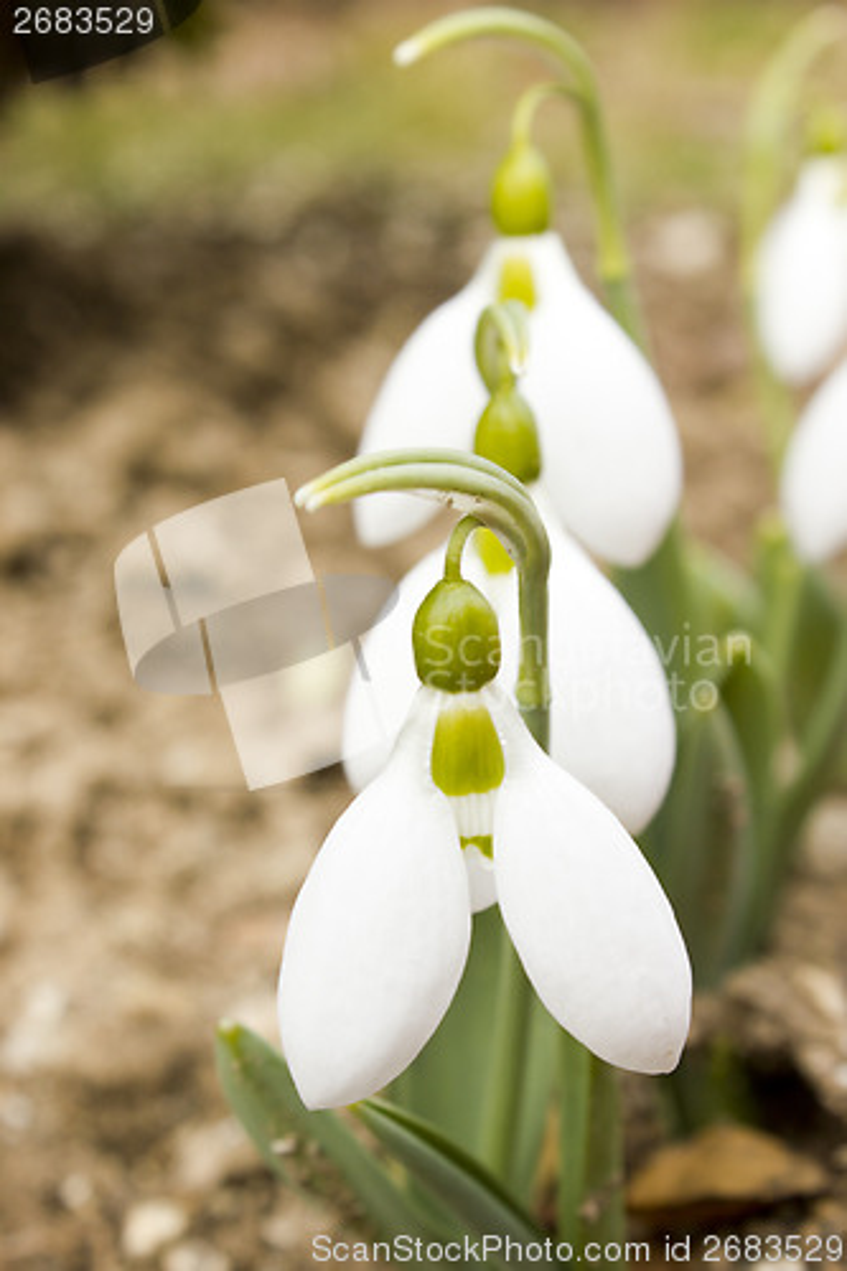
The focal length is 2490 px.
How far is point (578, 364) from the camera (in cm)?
17.7
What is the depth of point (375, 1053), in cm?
14.8
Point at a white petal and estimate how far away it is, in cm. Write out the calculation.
Pixel: (377, 936)
Opposite edges: (331, 1104), (428, 692)
Size in pixels = √((428 − 331)² + (1104 − 692)²) = 423 px
Physical size ≈ 2.5 cm
Depth = focal length × physical size / size in pixels = 2490 × 2.5 / 423 = 14.7 cm
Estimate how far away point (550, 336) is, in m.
0.179
